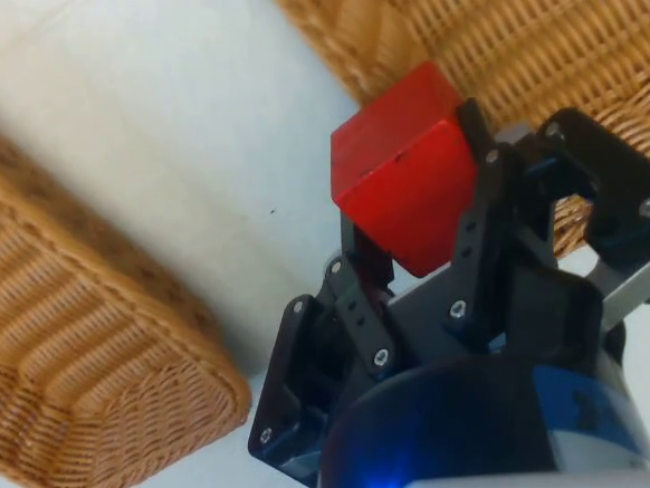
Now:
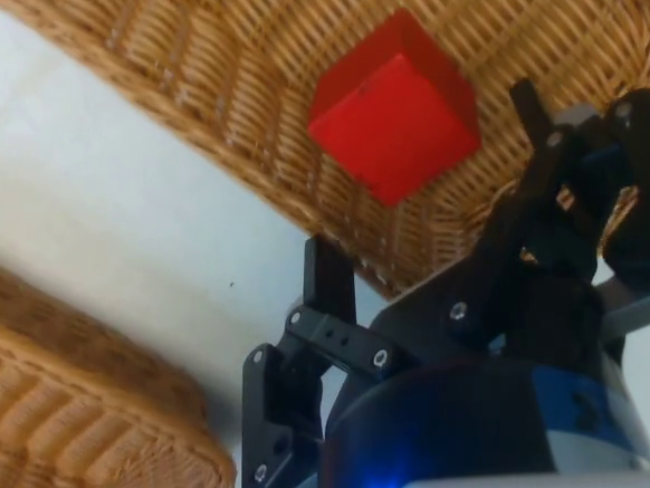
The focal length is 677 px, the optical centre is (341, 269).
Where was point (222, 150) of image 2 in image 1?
[333, 41]
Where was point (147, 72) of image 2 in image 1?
out of view
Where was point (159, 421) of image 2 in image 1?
[188, 339]
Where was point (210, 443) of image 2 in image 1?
[232, 372]
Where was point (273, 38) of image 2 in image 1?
out of view
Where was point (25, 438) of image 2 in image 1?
[19, 358]
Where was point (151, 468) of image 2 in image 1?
[150, 402]
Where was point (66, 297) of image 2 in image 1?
[99, 206]
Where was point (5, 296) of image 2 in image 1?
[41, 191]
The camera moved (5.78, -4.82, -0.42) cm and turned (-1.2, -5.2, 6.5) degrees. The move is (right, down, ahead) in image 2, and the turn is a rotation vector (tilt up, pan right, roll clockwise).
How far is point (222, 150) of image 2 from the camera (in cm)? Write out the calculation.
Same point in image 1: (333, 41)
Lens distortion: small
With the camera's turn undone = (333, 41) rotated by (1.2, 5.2, -6.5) degrees = (368, 24)
Disparity in x = 368 - 222 = 146 px
Pixels from centre = 368 - 341 = 27 px
Depth = (focal length · move right - pixels from centre · move ahead) / disparity = (677 · 5.78 - 27 · (-0.42)) / 146 = (3913.06 - (-11.34)) / 146 = 3924.4 / 146 = 26.9 cm
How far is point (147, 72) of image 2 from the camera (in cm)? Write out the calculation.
Same point in image 1: out of view, so can't triangulate
Depth ≈ 25.6 cm
